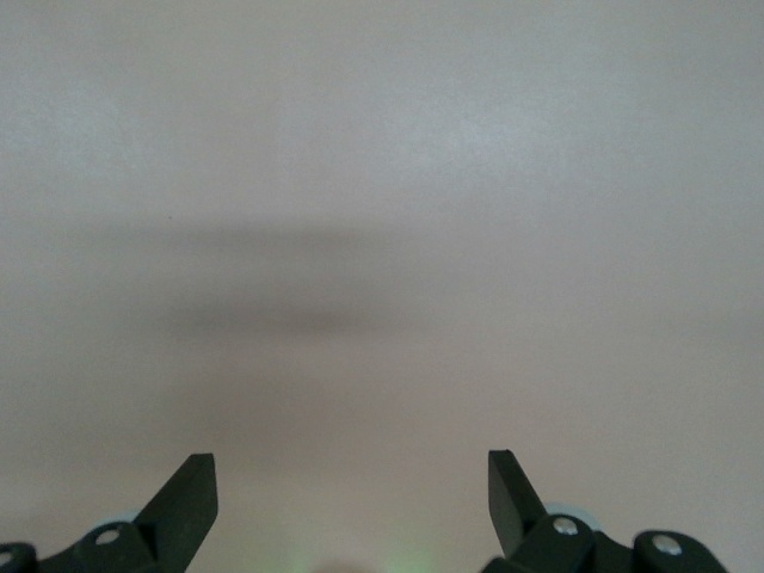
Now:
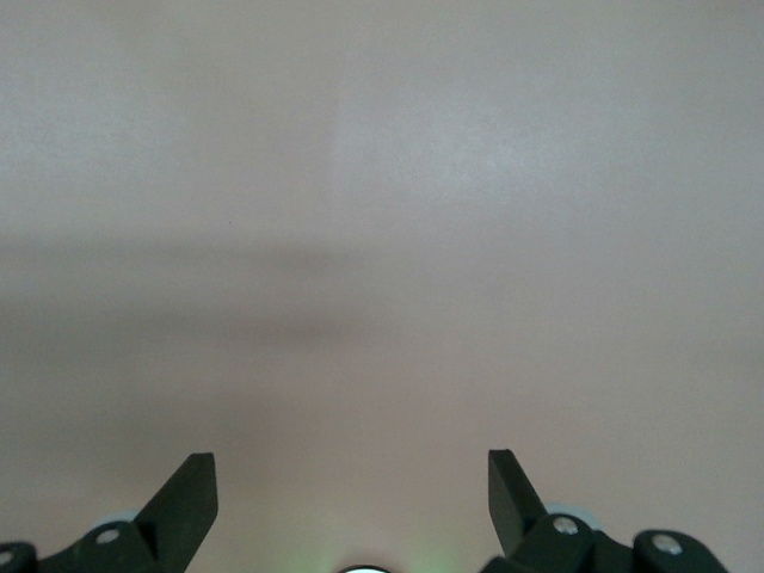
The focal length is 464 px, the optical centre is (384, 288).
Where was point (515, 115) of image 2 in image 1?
[477, 85]
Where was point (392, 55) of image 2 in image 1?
[336, 23]
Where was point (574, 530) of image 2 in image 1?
on the gripper
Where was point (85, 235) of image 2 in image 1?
[13, 236]
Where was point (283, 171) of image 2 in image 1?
[223, 158]
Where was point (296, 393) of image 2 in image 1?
[253, 398]
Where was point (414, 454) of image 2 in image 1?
[384, 459]
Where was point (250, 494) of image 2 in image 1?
hidden
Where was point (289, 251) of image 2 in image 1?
[236, 246]
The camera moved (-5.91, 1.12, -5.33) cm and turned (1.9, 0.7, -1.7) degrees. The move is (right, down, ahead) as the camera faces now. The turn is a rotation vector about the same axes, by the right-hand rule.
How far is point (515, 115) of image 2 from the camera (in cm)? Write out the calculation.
Same point in image 1: (477, 85)
Lens distortion: small
Without the rotation = (477, 85) rotated by (-1.9, -0.7, 1.7) degrees = (476, 106)
Parallax in x = 476 - 515 = -39 px
Pixels from centre = 476 - 384 = 92 px
Depth = (focal length * move right - pixels from centre * move ahead) / parallax = (464 * (-5.91) - 92 * (-5.33)) / (-39) = (-2742.24 - (-490.36)) / (-39) = -2251.88 / (-39) = 57.7 cm
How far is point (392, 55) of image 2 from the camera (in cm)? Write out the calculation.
Same point in image 1: (336, 23)
Lens distortion: small
Without the rotation = (336, 23) rotated by (-1.9, -0.7, 1.7) degrees = (339, 41)
Parallax in x = 339 - 392 = -53 px
Pixels from centre = 339 - 384 = -45 px
Depth = (focal length * move right - pixels from centre * move ahead) / parallax = (464 * (-5.91) - (-45) * (-5.33)) / (-53) = (-2742.24 - 239.85) / (-53) = -2982.09 / (-53) = 56.3 cm
